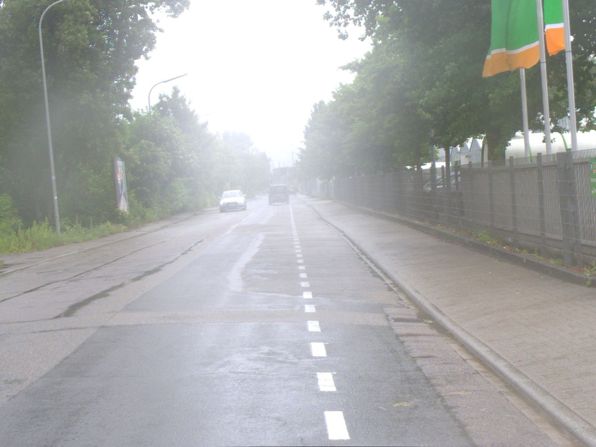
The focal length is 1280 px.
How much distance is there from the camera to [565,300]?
1548cm

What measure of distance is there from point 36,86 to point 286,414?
5245 cm

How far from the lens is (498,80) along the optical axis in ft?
90.5

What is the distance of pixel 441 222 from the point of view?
35.4 m

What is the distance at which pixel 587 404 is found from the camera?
890cm

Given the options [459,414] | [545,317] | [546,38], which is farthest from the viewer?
[546,38]

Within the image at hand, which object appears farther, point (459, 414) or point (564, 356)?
point (564, 356)

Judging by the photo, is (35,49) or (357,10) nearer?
(357,10)

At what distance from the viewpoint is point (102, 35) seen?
198 feet

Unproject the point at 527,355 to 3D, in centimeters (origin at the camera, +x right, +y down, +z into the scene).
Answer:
(210, 121, 1167)

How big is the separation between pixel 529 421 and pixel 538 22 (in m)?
15.2

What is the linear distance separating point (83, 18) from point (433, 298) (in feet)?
144

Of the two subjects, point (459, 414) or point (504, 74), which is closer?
point (459, 414)

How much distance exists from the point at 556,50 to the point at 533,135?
6.85 metres

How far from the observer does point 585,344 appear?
38.2ft

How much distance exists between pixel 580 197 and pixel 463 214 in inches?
528

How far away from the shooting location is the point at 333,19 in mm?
28098

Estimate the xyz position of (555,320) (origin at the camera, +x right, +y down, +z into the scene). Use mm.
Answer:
(2811, 1057, 13907)

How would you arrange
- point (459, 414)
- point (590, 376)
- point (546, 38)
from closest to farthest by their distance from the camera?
point (459, 414) → point (590, 376) → point (546, 38)

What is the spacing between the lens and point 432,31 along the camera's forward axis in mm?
28244

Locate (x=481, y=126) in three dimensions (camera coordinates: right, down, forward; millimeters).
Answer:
(4143, -2175, 28745)

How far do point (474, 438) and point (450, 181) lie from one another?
1002 inches

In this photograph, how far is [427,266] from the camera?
23.9 metres
